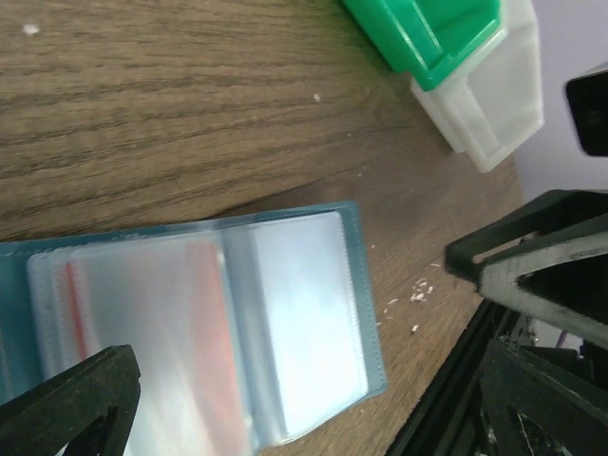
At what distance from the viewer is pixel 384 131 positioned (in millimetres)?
285

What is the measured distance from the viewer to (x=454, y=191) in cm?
37.4

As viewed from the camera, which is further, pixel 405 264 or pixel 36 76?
pixel 405 264

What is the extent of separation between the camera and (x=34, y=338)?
0.108 metres

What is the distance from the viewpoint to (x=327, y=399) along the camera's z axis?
0.174 metres

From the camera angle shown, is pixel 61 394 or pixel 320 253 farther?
pixel 320 253

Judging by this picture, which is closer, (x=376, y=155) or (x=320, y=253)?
(x=320, y=253)

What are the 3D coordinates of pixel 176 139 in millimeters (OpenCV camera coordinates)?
(-56, -39, 157)

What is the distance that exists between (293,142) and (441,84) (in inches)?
5.72

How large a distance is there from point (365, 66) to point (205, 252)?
0.204 m

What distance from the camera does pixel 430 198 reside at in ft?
1.084

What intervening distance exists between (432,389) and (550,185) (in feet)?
1.501

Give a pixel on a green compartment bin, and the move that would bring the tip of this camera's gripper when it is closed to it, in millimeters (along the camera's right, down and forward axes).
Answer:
(427, 39), offset (85, -171, 167)

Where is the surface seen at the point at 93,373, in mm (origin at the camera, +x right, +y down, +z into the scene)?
(-45, 30, 77)

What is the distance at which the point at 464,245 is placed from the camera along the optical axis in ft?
0.602

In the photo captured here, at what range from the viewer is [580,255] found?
15.0 centimetres

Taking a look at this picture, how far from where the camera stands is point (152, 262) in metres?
0.128

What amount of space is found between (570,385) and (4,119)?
6.42 inches
